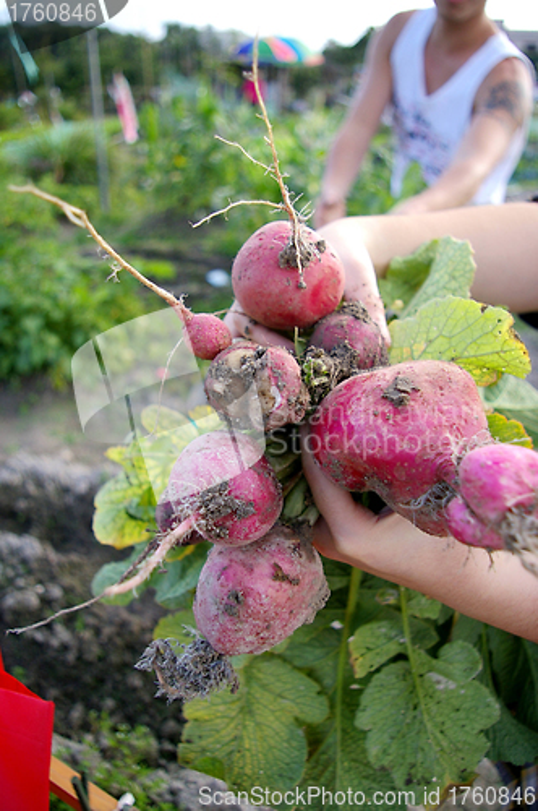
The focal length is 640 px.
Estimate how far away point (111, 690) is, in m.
1.187
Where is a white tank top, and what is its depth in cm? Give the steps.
Pixel: (443, 109)
Opposite edges: (420, 12), (472, 201)
Size in pixels = sqrt((472 - 420)^2 + (201 - 12)^2) = 196 px
Actual size ≈ 50.0 cm
Distance from the camera = focal length * actual size / size in pixels = 640 * 50.0 / 196 = 163.3 cm
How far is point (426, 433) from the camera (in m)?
0.613
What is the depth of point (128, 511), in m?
0.963
